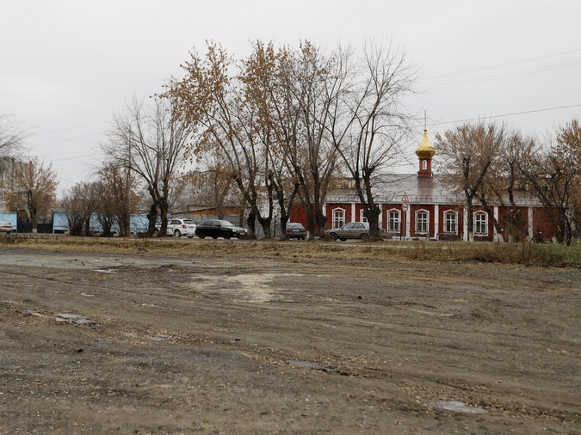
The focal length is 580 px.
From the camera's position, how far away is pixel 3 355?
629 cm

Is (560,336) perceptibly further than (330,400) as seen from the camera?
Yes

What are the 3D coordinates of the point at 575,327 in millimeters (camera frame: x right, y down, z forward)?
(4238, 1633, 8724)

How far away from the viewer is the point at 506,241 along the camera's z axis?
20.7 meters

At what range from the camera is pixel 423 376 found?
19.0 ft

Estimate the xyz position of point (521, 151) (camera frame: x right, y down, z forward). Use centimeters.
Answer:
(1790, -511, 4542)

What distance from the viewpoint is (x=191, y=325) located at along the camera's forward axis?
8.43 metres

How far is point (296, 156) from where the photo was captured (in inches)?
1410

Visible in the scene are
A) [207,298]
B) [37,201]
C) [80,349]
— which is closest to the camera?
[80,349]

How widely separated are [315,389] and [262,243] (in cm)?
2363

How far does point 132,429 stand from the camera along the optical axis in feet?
13.3

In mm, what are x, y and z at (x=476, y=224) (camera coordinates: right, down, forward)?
(18973, 746, 59660)

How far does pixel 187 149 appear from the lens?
120 ft

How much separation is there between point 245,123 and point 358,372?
107 ft

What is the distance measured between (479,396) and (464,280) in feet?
32.4

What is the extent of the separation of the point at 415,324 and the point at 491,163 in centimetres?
3967

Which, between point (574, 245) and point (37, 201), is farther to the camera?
point (37, 201)

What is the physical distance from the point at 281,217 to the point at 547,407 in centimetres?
3452

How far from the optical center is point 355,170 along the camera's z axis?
3640 centimetres

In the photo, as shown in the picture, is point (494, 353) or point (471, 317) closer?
point (494, 353)

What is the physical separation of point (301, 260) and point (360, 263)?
2.82m

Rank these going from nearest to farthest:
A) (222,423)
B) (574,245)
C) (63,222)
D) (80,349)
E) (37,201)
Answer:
(222,423), (80,349), (574,245), (63,222), (37,201)

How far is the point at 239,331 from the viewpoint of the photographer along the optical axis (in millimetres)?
7953
